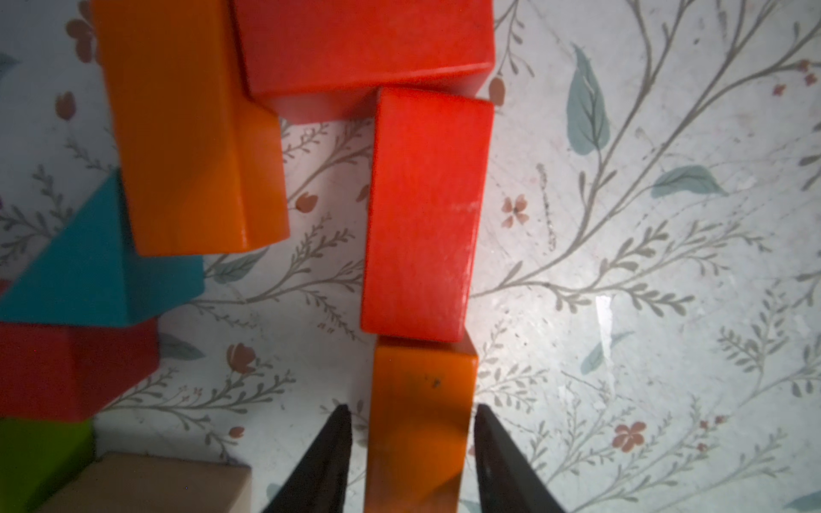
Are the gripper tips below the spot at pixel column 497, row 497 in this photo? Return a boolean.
false
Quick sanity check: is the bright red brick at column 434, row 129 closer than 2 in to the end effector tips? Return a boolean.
false
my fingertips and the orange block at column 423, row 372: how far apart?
2.8 cm
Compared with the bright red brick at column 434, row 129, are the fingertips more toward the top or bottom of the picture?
bottom
